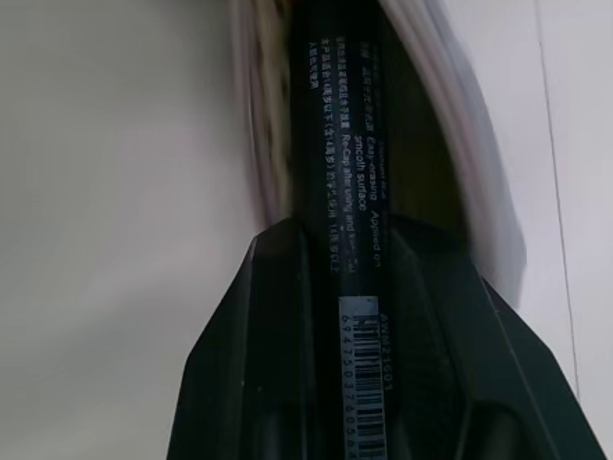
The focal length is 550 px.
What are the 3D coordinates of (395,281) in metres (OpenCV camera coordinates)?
(0.014, 0.008, 0.088)

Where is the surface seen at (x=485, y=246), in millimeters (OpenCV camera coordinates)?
(30, 3, 92)

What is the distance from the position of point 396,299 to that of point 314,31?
4.7 centimetres

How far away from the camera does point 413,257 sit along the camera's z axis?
0.265 feet

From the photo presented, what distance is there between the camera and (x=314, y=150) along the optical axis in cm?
9.3

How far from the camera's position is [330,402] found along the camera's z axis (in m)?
0.085

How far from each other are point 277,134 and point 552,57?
22.4 cm

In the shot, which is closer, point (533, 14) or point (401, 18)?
point (401, 18)

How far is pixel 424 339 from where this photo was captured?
0.072m

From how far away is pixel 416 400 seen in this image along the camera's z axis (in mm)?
77

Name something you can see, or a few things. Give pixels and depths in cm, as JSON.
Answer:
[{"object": "red marker", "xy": [339, 156], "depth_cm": 9.1}]

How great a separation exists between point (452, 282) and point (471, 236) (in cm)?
2.1

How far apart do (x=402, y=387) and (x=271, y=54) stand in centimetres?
6.0

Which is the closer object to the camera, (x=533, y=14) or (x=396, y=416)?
(x=396, y=416)

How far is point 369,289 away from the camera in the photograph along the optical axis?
8.8 centimetres

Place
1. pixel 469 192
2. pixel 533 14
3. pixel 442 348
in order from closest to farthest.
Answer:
pixel 442 348 → pixel 469 192 → pixel 533 14

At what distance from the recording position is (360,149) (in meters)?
0.092

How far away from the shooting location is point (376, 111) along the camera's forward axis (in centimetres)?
9.3
